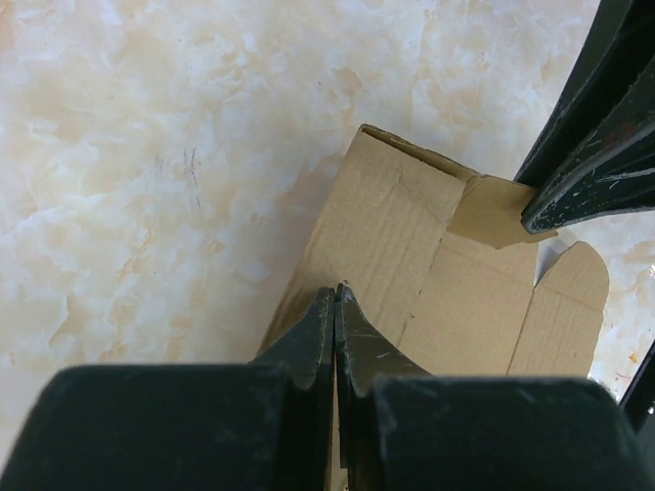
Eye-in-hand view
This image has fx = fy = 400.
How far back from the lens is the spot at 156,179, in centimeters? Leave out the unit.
23.0
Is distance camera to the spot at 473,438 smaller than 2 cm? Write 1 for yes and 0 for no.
0
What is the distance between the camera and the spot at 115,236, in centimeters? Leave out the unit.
22.3
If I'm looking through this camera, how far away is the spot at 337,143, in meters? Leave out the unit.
0.251
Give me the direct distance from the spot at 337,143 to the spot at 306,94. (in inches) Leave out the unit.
1.4
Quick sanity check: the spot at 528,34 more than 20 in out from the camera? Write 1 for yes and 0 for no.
0
